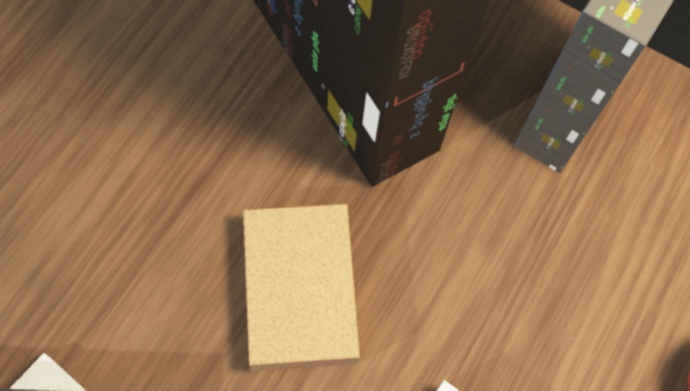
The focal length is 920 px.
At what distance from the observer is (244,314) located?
58.4cm

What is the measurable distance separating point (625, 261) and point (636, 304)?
2.9 centimetres

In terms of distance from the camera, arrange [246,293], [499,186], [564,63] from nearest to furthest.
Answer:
[564,63] → [246,293] → [499,186]

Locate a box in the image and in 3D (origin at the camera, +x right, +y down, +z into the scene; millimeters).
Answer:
(587, 76), at (136, -67, 516)

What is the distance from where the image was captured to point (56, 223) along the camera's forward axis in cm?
60.1

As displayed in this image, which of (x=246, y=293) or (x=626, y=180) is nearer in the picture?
(x=246, y=293)

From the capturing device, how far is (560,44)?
66.3cm

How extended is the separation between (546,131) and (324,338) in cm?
19.3

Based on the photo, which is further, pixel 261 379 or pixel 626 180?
pixel 626 180

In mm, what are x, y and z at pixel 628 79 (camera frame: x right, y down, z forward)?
(201, -82, 655)

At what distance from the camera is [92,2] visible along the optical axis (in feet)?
2.168

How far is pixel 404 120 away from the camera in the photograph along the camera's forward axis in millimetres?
538

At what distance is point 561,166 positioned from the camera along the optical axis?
617 mm

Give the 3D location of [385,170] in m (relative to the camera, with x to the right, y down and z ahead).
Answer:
(0.026, -0.016, 0.601)

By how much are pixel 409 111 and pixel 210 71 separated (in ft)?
0.585

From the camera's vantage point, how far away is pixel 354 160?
2.050ft

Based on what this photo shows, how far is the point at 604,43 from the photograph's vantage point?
19.06 inches

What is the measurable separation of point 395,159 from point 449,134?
61mm
